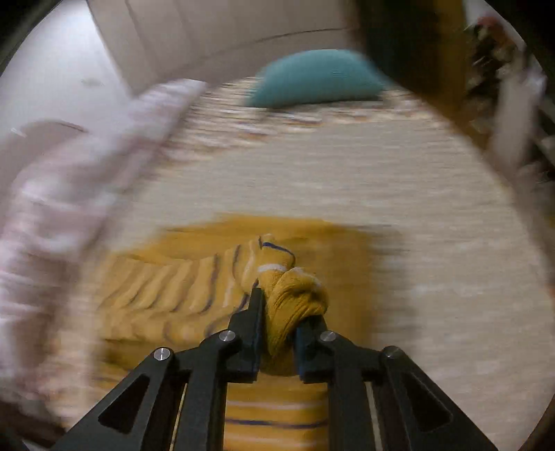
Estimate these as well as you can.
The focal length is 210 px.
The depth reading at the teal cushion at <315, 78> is 46.0 cm.
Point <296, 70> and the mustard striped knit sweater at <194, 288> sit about 61.4 cm from each other.
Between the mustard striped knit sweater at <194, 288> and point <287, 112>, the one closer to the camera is the mustard striped knit sweater at <194, 288>.
